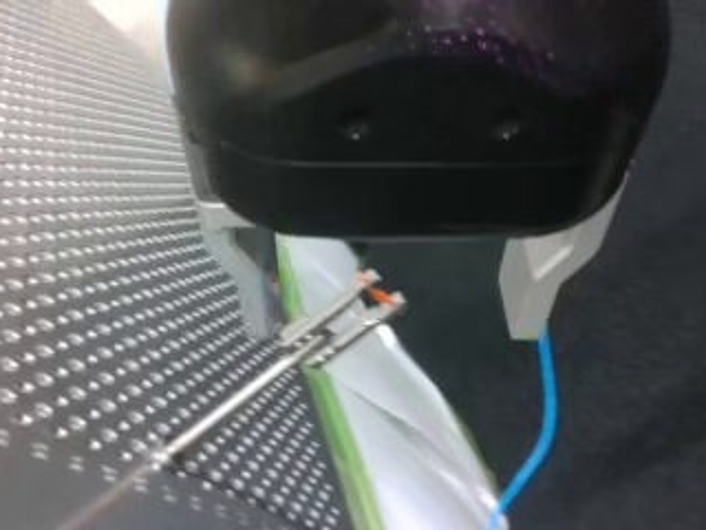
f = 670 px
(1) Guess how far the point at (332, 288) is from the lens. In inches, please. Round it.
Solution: About 36 inches.
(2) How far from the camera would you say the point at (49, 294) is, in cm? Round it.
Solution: About 39 centimeters.
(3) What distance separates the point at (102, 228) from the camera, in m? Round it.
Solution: About 0.49 meters.
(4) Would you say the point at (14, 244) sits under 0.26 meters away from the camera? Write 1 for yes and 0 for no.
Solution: 0
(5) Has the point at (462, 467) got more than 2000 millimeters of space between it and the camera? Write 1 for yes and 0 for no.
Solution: 0
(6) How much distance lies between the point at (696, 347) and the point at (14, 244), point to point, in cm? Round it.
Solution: About 78 centimeters.
